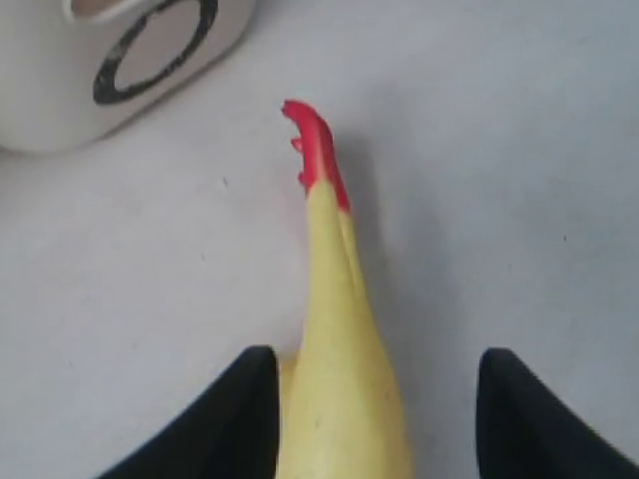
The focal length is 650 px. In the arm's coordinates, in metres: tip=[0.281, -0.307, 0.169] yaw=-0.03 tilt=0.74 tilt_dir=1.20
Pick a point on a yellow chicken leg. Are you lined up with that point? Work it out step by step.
Yellow chicken leg: pixel (345, 395)
Going straight down, the gripper lands at: (256, 424)
Gap right in the image ≈ 0.018 m
Gap up in the image ≈ 0.007 m
Image right, in the arm's axes = (cos(yaw), sin(yaw)) = (cos(-0.03), sin(-0.03)) = (1.000, -0.030)
Image up, in the arm's axes = (-sin(yaw), cos(yaw)) = (0.030, 1.000)
Move = gap right × image right + gap up × image up = 0.018 × (1.000, -0.030) + 0.007 × (0.030, 1.000) = (0.018, 0.006) m
New position = tip + move = (0.281, -0.307) + (0.018, 0.006) = (0.299, -0.301) m
Length of the move = √(0.018² + 0.006²) = 0.019 m
Lined up (within 0.02 m)? 0.019 < 0.02, so yes
